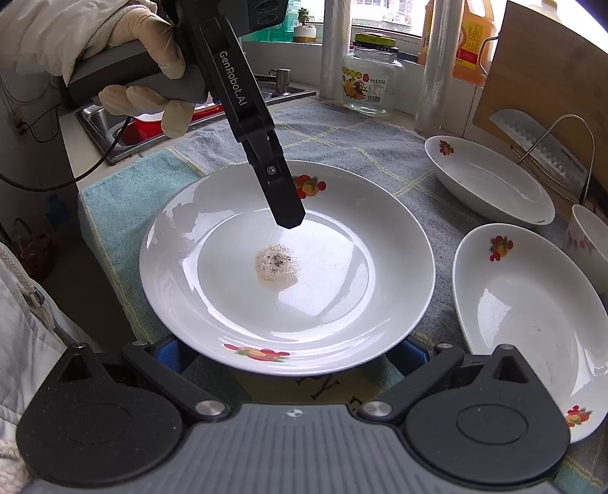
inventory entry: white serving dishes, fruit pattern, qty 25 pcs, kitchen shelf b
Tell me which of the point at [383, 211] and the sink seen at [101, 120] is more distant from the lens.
sink seen at [101, 120]

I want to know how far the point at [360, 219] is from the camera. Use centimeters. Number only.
19.8

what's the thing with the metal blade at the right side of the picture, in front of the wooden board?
it's a kitchen knife with a wide blade.

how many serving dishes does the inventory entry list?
the entry lists 25 pcs.

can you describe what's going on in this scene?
a gripper is holding a white dish with a fruit design over a cloth-covered kitchen counter, and there's a dark speckled patch in the middle of the dish. a gloved hand holds another black device marked genrobot.ai above it. more white dishes, a knife, a wooden board and some bottles are around the counter, with a sink near the window.

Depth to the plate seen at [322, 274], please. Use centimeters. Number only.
17.0

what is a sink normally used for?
washing dishes and hands

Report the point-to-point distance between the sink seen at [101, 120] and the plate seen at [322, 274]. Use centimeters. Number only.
90.5

